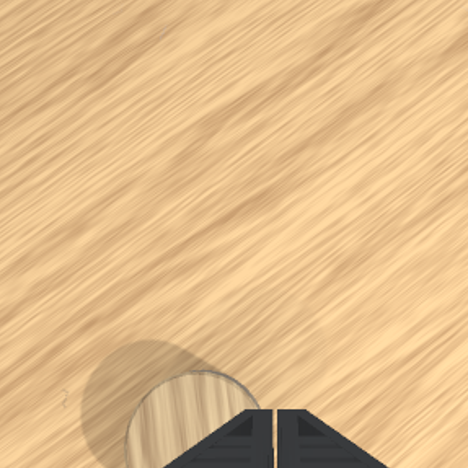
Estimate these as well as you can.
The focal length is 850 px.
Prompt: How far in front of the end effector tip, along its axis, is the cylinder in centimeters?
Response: 8.6 centimeters

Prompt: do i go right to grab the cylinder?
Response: No

